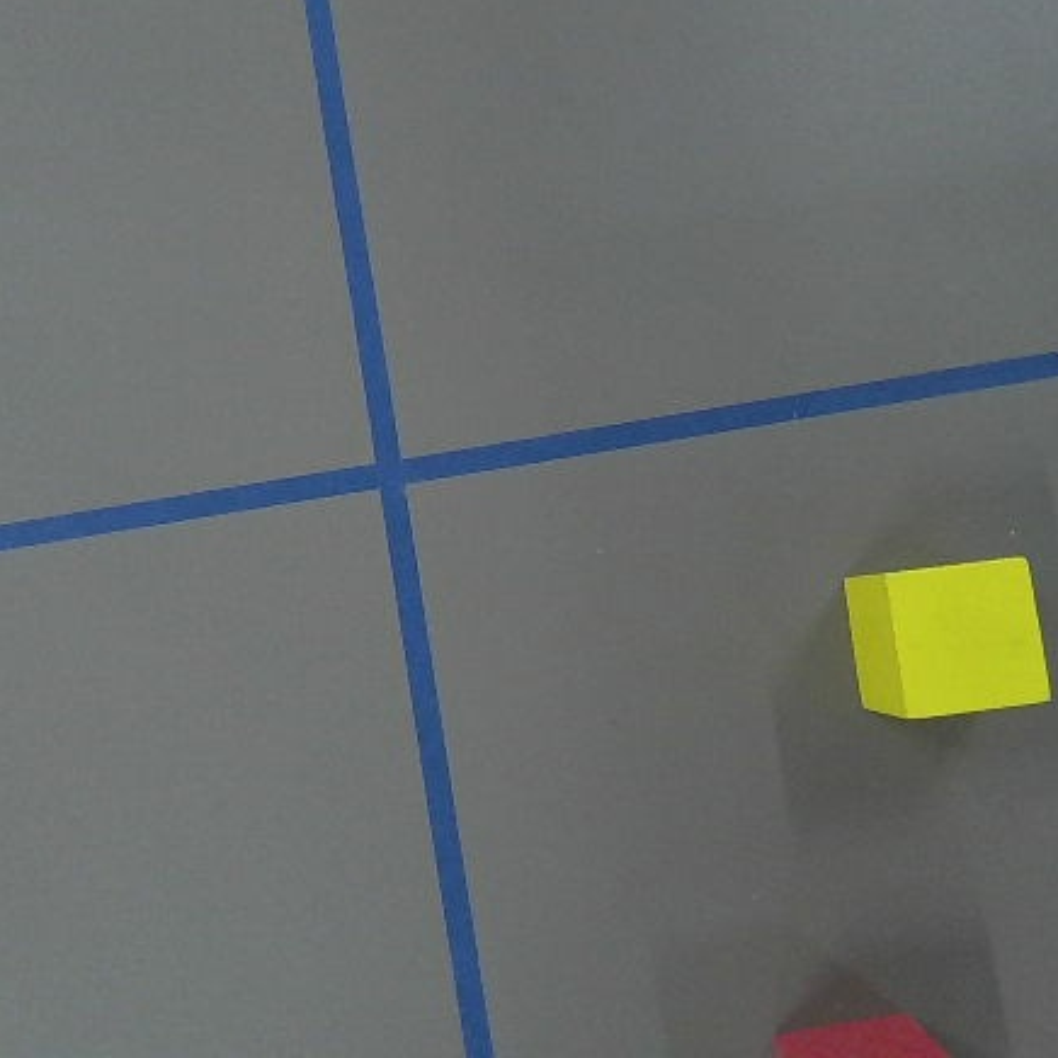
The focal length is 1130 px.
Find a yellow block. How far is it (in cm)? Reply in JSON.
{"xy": [945, 634], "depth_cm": 37.8}
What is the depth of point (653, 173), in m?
0.448
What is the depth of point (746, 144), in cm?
44.9
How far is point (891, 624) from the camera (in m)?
0.381
